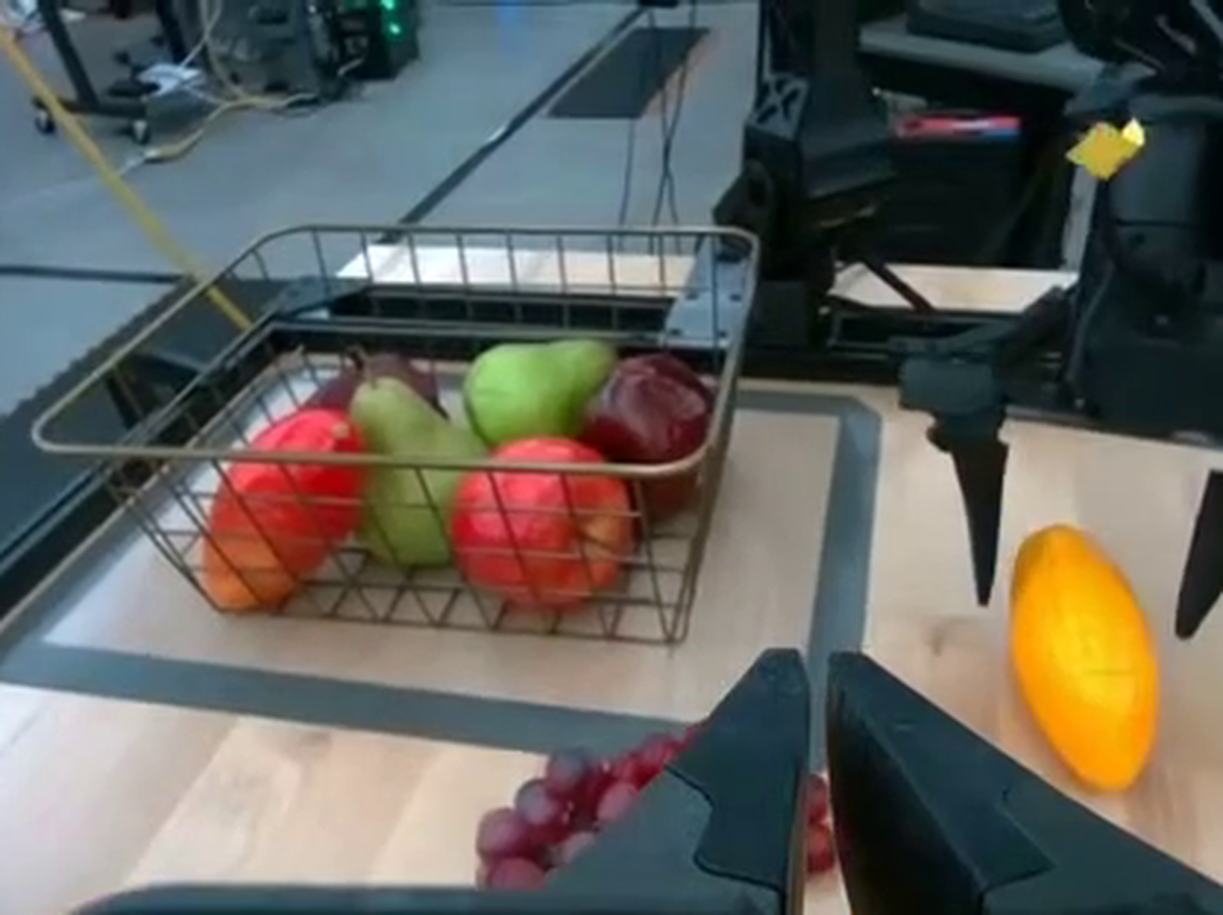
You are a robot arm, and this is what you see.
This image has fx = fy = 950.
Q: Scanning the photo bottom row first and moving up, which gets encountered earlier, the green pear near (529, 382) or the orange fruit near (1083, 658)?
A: The orange fruit
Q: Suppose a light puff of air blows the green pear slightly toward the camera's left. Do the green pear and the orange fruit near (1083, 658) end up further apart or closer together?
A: Further apart
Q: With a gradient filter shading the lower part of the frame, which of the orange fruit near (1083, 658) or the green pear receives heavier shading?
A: The orange fruit
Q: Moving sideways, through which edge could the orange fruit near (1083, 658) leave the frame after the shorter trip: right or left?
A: Right
